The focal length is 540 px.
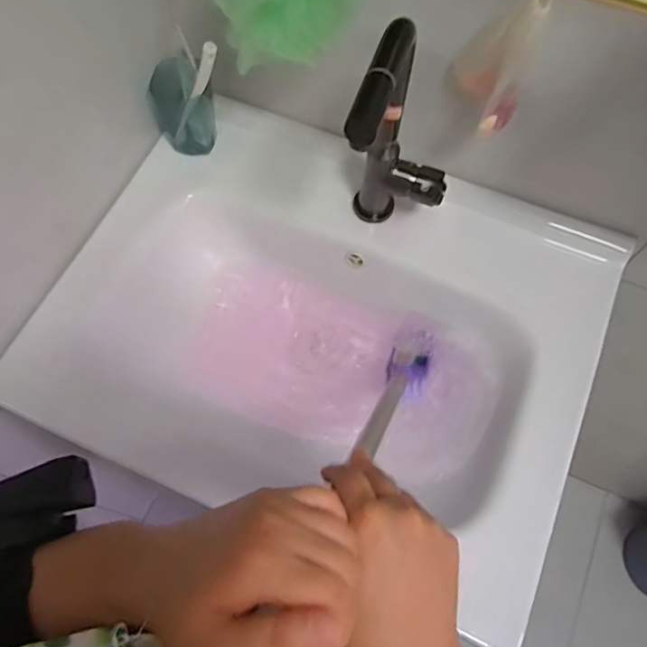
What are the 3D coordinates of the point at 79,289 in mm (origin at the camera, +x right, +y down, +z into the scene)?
(-303, -42, 652)

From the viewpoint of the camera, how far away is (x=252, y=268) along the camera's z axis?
752 millimetres

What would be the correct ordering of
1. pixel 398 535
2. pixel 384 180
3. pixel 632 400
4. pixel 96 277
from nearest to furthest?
pixel 398 535, pixel 384 180, pixel 96 277, pixel 632 400

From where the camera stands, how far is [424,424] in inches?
26.86

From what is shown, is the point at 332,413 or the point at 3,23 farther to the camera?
the point at 332,413

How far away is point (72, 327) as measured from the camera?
25.71 inches

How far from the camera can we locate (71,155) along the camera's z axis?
0.62 meters

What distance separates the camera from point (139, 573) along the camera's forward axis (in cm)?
25.9

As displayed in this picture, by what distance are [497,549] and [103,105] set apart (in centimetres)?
64.7

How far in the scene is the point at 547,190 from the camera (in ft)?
2.48

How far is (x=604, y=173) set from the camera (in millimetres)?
736

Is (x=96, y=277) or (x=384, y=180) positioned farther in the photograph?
(x=96, y=277)

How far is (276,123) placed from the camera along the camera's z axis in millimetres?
735

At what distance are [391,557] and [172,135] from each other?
61.8 centimetres

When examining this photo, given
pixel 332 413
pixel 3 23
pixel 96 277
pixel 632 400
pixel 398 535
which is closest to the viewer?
pixel 398 535

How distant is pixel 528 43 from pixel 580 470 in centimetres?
134.0

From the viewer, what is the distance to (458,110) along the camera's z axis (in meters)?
0.63

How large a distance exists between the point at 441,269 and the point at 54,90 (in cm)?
48.7

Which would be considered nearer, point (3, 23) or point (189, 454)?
point (3, 23)

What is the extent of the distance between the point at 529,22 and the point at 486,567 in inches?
19.51

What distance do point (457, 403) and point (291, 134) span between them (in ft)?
1.37

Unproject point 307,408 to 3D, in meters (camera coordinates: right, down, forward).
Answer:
(-0.023, 0.118, 0.738)

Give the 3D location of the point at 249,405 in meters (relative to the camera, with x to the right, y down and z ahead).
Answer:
(-0.104, 0.115, 0.745)
